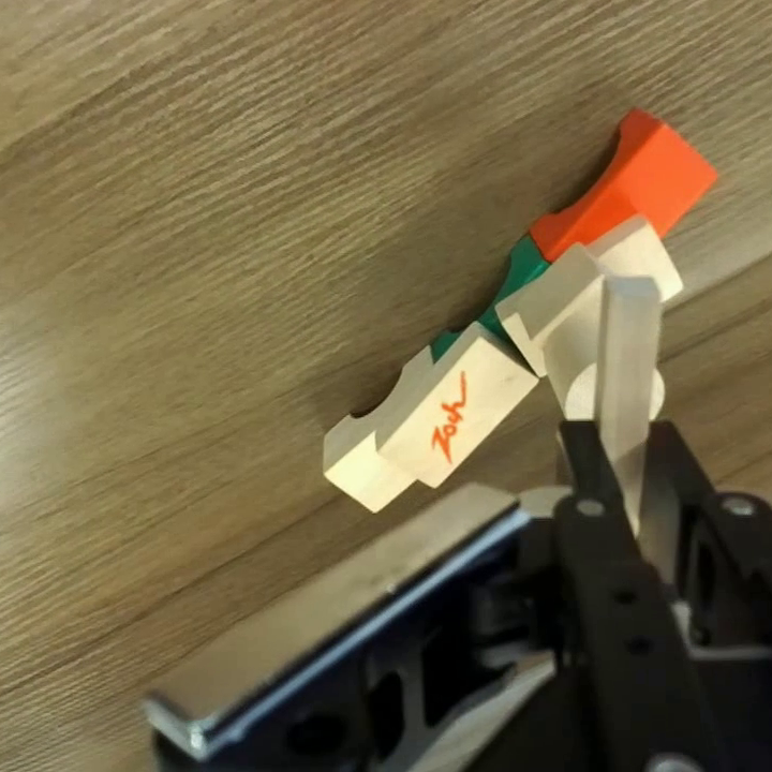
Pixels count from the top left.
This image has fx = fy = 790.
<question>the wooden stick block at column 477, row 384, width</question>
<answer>3.2 centimetres.</answer>
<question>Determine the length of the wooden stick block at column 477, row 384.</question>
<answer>6.2 centimetres.</answer>
